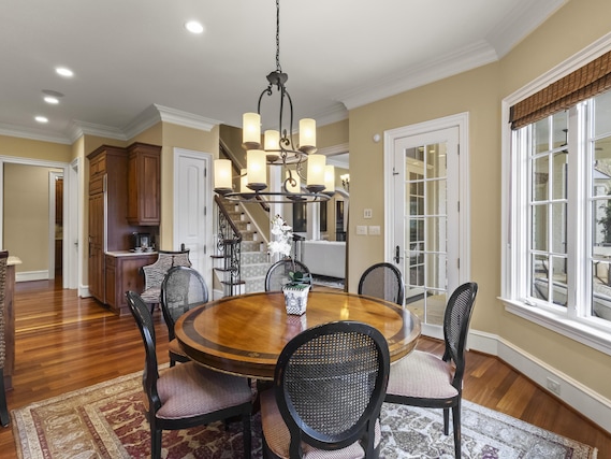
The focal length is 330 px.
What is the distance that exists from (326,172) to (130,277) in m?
3.66

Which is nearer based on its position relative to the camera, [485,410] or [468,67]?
[485,410]

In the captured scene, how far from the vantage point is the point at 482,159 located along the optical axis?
3093 mm

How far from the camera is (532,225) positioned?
280cm

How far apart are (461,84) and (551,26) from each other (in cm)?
90

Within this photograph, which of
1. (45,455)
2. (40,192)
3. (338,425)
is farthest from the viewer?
(40,192)

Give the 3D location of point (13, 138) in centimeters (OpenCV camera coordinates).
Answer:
(-499, -156, 559)

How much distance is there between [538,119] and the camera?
2474 millimetres

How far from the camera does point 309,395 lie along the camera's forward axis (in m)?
1.14

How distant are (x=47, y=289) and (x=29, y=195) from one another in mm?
2328

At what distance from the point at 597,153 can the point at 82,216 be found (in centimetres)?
670

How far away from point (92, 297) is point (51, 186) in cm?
335

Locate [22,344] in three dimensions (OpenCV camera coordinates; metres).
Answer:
(-2.90, 1.18, 3.34)

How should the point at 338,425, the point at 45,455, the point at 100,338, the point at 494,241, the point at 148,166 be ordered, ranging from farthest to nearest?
the point at 148,166
the point at 100,338
the point at 494,241
the point at 45,455
the point at 338,425

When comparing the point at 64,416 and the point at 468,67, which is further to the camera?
the point at 468,67

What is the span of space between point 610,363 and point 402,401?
1405mm

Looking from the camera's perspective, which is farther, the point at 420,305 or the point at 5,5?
the point at 420,305

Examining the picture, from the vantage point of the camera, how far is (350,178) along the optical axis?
166 inches

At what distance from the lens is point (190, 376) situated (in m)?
1.69

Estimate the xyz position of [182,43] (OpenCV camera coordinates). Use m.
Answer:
(-1.12, -1.68, 2.97)

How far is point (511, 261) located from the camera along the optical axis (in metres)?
2.85

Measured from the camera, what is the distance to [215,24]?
2678 millimetres

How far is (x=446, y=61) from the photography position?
3221 mm
